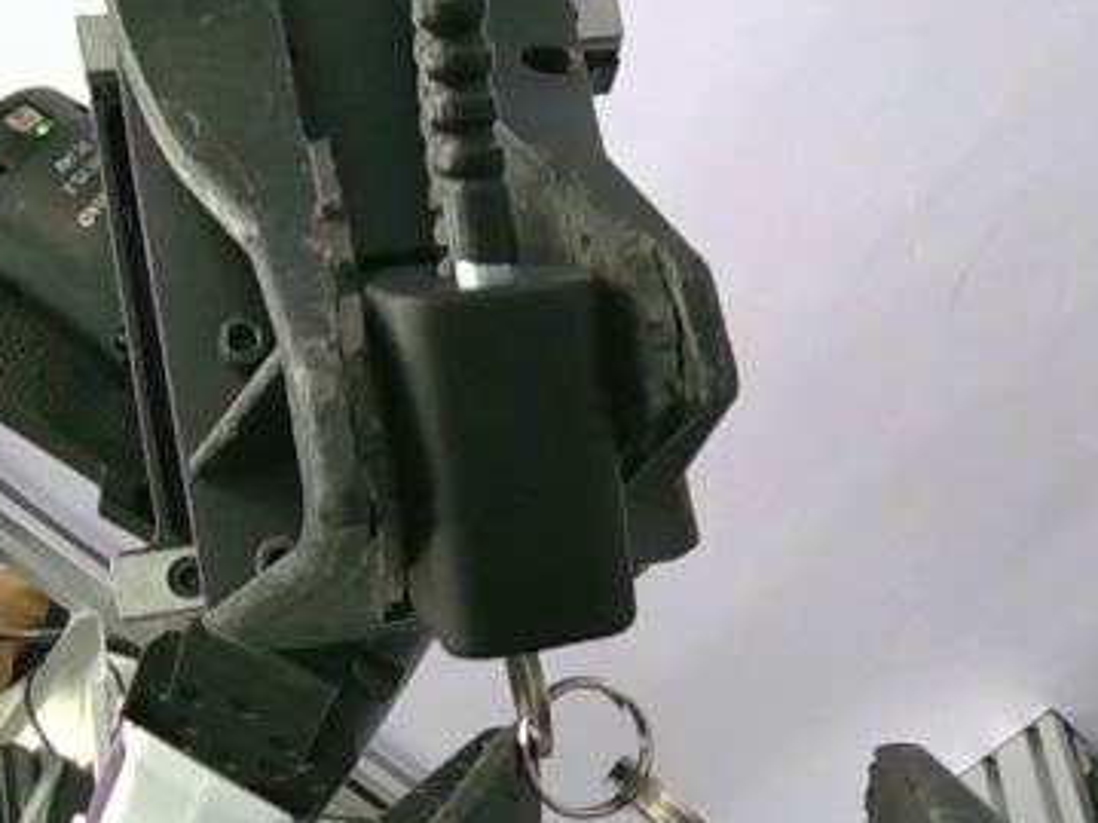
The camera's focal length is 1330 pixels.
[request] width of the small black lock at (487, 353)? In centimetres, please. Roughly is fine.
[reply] 2 cm
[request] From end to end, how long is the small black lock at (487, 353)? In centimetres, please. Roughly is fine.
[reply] 3 cm
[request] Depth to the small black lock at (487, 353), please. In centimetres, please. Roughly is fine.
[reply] 10 cm
